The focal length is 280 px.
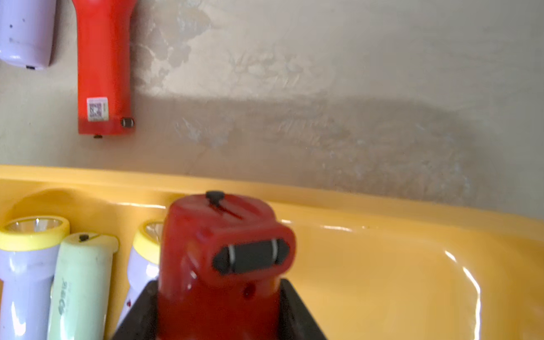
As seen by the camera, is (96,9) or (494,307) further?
(494,307)

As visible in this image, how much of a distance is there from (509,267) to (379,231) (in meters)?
0.061

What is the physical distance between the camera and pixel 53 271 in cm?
18.0

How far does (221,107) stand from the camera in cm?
20.6

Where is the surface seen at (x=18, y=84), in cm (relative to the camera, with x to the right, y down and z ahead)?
(-22.4, -6.9, 20.5)

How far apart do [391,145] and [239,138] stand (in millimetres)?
103

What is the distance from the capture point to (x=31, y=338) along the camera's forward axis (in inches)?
7.03

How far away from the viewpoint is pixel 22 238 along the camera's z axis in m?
0.163

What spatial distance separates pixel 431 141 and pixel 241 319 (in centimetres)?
18.0

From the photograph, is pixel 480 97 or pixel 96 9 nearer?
pixel 96 9

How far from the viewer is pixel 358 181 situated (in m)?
0.208

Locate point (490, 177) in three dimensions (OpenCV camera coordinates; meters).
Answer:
(0.133, 0.002, 0.208)

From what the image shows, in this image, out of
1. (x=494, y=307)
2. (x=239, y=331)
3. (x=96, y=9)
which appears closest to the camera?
(x=239, y=331)

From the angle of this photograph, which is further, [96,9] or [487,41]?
[487,41]

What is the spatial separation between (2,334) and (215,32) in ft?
0.831

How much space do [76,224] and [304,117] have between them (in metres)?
0.195

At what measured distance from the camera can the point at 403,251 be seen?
0.208 meters

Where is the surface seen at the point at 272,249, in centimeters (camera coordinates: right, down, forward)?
(-0.1, 1.9, 7.5)

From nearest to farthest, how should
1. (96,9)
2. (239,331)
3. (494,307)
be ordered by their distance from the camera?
(239,331) < (96,9) < (494,307)

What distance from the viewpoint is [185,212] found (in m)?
0.077

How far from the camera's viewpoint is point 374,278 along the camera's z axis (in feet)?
0.685

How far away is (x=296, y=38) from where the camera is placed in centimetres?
20.4

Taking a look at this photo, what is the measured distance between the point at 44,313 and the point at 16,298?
21mm
